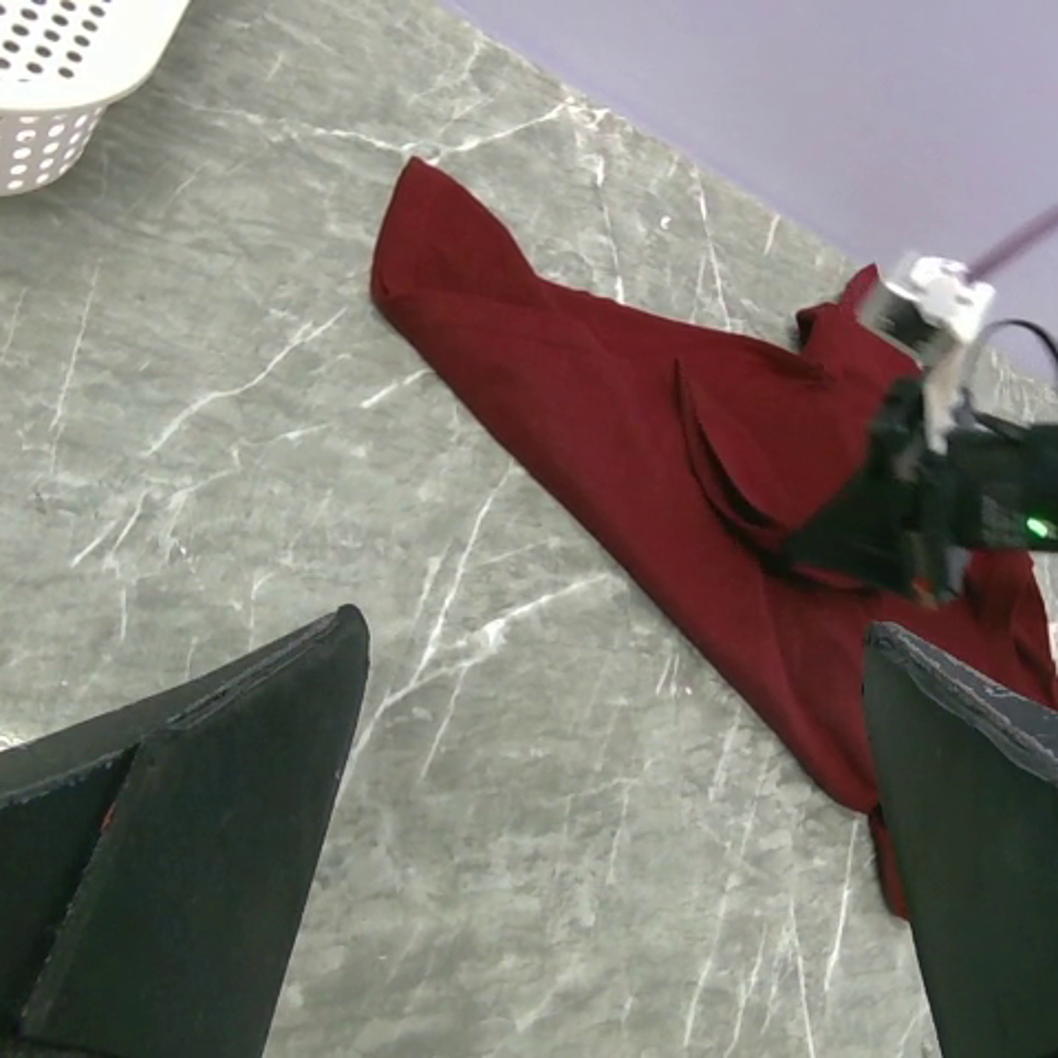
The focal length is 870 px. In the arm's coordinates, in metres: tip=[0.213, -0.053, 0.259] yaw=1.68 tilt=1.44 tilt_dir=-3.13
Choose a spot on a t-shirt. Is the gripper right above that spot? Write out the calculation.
T-shirt: pixel (585, 386)
Where the gripper would land: (241, 844)
Gap right in the picture: about 0.130 m
Gap up in the picture: about 0.277 m
Picture right, in the arm's axes = (cos(yaw), sin(yaw)) = (cos(1.68), sin(1.68)) = (-0.109, 0.994)
Picture up, in the arm's axes = (-sin(yaw), cos(yaw)) = (-0.994, -0.109)
Move = gap right * picture right + gap up * picture up = 0.130 * (-0.109, 0.994) + 0.277 * (-0.994, -0.109) = (-0.290, 0.099) m
Target = tip + move = (0.213, -0.053) + (-0.290, 0.099) = (-0.077, 0.046) m
Length of the move = sqrt((-0.290)^2 + 0.099^2) = 0.306 m
Lined up (within 0.02 m)? 0.306 >= 0.02, so no
